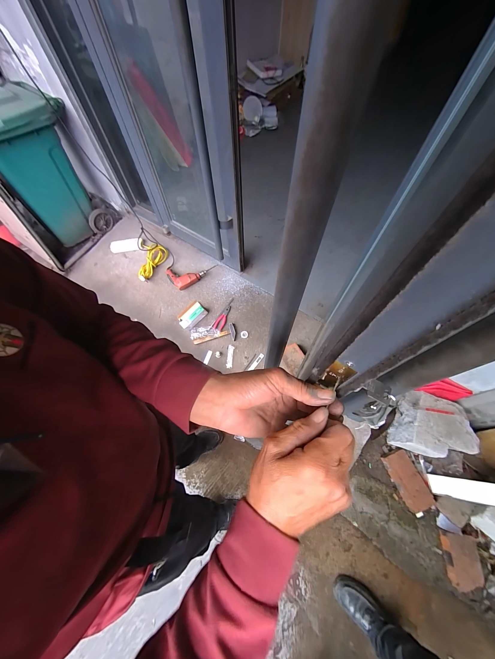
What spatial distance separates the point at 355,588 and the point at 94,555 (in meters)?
1.121

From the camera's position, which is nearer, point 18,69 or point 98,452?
point 98,452

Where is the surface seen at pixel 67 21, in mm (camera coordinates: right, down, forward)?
(-529, -904, 677)

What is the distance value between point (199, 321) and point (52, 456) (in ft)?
3.487

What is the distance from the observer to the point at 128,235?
1364 millimetres

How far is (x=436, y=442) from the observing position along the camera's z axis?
87.2 cm

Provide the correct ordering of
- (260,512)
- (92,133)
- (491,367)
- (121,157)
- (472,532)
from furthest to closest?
(121,157) → (92,133) → (472,532) → (491,367) → (260,512)

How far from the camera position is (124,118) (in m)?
0.882

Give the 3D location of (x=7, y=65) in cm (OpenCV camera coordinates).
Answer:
(-94.4, -104.1, 90.9)

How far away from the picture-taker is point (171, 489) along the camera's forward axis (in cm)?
39.3

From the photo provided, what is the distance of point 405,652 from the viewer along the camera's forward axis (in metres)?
0.627

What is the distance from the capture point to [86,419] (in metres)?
0.219

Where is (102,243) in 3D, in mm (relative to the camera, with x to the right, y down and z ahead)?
(-854, -509, 1361)

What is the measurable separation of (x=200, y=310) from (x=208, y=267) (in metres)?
0.279

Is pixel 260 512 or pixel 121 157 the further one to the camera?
pixel 121 157

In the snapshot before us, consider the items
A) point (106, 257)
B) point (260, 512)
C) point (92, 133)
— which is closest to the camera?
point (260, 512)

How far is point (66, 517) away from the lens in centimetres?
18.1

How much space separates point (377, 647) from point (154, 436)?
1.067 metres

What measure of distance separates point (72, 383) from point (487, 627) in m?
1.483

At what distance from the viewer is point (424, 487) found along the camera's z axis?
0.923m

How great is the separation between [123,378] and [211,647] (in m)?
0.238

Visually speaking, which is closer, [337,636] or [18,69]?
[337,636]

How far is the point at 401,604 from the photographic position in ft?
2.668
